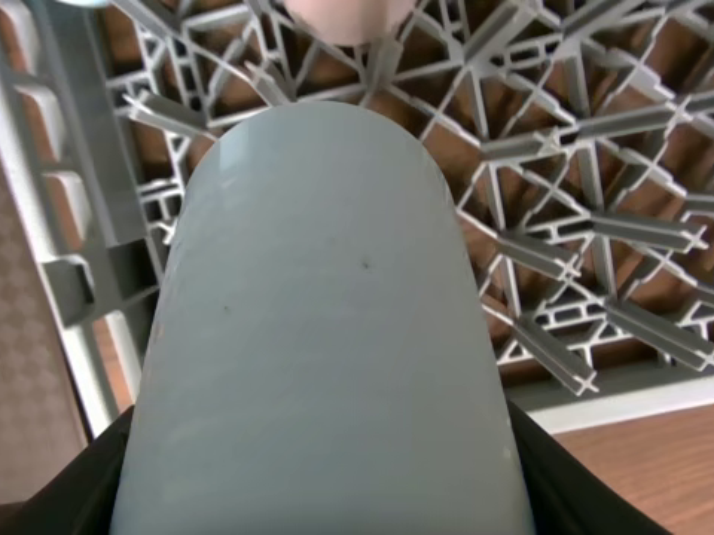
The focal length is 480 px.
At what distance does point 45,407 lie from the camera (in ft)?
1.02

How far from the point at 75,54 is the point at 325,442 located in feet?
0.86

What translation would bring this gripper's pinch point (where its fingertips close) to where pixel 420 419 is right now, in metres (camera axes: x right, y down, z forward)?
(0.015, -0.014, -0.029)

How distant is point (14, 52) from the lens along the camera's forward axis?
8.52 inches

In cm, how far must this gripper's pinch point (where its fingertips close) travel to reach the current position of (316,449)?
3.7

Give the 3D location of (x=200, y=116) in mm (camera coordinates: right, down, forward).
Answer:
(-87, -83, 260)

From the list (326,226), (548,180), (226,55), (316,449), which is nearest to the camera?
(316,449)

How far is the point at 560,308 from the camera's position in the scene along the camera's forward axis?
28.5cm

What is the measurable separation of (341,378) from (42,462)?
4.5 centimetres

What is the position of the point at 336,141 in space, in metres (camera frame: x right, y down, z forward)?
(-0.004, -0.025, 0.095)

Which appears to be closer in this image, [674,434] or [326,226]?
[326,226]

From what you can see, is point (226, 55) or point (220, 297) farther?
point (226, 55)

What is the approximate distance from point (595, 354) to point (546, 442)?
24.1 centimetres

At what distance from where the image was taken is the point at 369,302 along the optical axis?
74mm

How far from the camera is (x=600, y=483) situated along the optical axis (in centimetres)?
7.3

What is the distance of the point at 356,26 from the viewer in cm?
23.5

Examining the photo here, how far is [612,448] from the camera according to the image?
32.4cm

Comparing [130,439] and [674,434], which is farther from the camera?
[674,434]

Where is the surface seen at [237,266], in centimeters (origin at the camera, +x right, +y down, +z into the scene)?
(-2.0, 0.0, 7.8)

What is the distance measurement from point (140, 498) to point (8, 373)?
318 mm

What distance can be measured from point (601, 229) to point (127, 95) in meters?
0.28

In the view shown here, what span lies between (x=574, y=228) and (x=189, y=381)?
0.846ft

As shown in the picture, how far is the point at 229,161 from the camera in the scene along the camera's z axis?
0.321ft

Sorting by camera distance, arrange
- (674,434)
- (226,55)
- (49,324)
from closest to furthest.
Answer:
(226,55)
(49,324)
(674,434)

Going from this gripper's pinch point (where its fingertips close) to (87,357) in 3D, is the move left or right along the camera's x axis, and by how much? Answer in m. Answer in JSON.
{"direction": "left", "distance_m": 0.112}

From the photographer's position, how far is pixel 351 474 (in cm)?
5.9

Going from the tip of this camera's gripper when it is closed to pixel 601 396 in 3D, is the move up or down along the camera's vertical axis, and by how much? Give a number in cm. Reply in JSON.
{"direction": "down", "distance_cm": 4.0}
